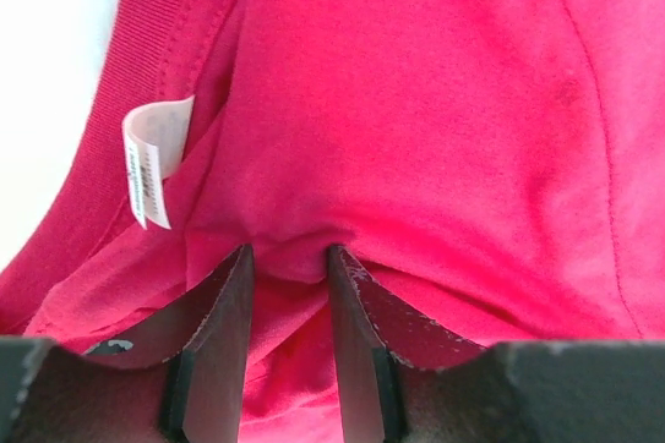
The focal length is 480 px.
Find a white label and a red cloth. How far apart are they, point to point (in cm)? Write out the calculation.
White label: at (153, 174), depth ≈ 11.4 cm
Red cloth: at (426, 82), depth ≈ 12.1 cm
Difference across the image ≈ 7.1 cm
Depth difference = 12.1 - 11.4 = 0.7 cm
Total distance = √(difference across the image² + depth difference²) = √(7.1² + 0.7²) = 7.1 cm
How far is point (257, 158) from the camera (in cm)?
12.8
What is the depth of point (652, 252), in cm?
15.2
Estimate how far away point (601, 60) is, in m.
0.117
